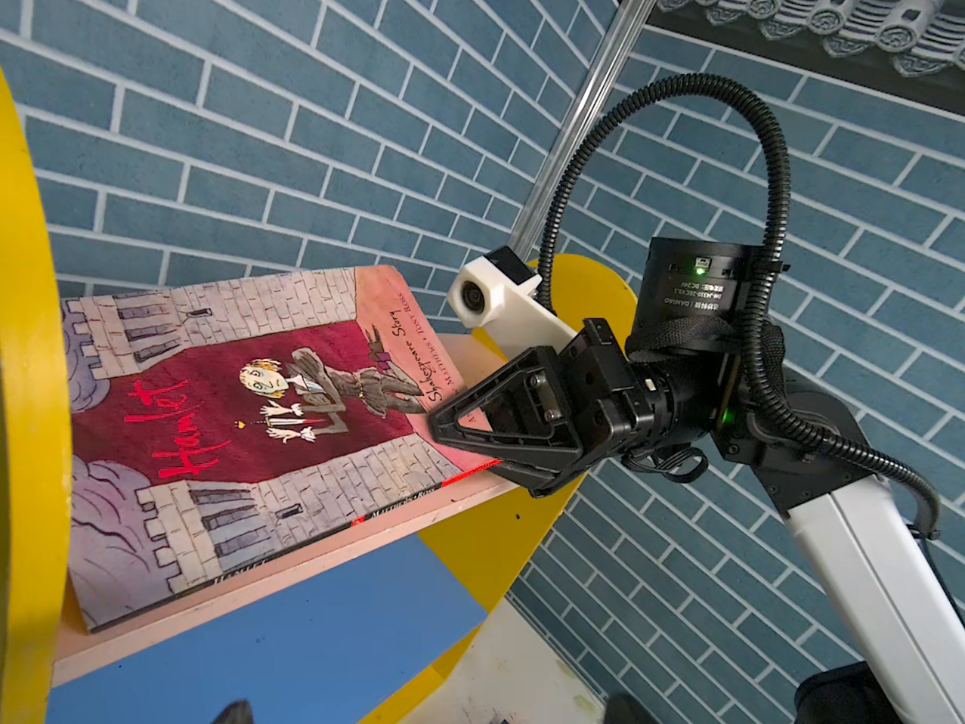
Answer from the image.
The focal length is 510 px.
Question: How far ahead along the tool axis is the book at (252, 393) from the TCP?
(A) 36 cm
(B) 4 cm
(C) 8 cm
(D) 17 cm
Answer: D

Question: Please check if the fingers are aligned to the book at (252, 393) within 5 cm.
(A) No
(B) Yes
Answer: A

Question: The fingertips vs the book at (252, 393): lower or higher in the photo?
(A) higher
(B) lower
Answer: B

